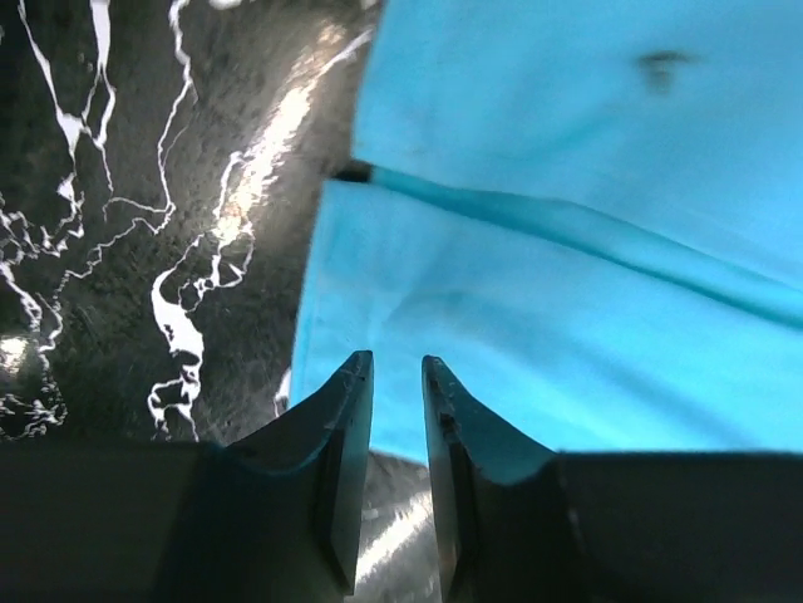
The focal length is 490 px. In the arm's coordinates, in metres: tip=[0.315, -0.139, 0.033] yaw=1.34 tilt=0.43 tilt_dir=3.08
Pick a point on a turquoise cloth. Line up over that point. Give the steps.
Turquoise cloth: at (575, 225)
Going straight down, the gripper lands at: (402, 339)
Gap right in the image ~ 0.051 m
Gap up in the image ~ 0.042 m
Image right, in the arm's axes = (cos(yaw), sin(yaw)) = (cos(1.34), sin(1.34)) = (0.229, 0.973)
Image up, in the arm's axes = (-sin(yaw), cos(yaw)) = (-0.973, 0.229)
Move = gap right * image right + gap up * image up = 0.051 * (0.229, 0.973) + 0.042 * (-0.973, 0.229) = (-0.029, 0.059) m
Goal = tip + move = (0.315, -0.139) + (-0.029, 0.059) = (0.286, -0.080) m
Distance to move = sqrt((-0.029)**2 + 0.059**2) = 0.066 m
Lined up already (within 0.02 m)? 0.066 >= 0.02, so no
